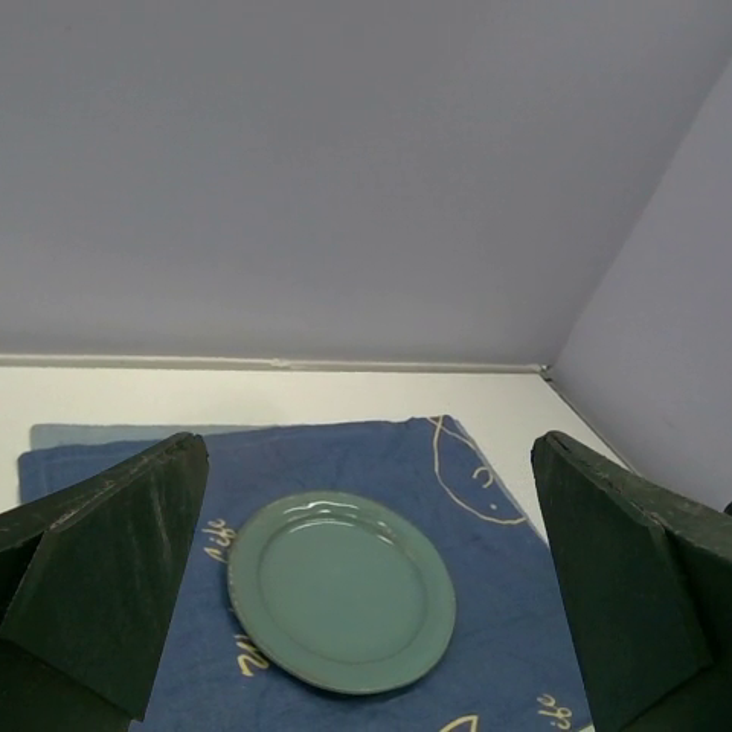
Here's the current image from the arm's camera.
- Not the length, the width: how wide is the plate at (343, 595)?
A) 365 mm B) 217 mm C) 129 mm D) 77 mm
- B
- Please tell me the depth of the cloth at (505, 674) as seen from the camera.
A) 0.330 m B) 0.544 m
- B
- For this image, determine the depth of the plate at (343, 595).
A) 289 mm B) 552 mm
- B
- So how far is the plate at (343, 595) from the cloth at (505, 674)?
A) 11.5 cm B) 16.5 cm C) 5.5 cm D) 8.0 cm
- B
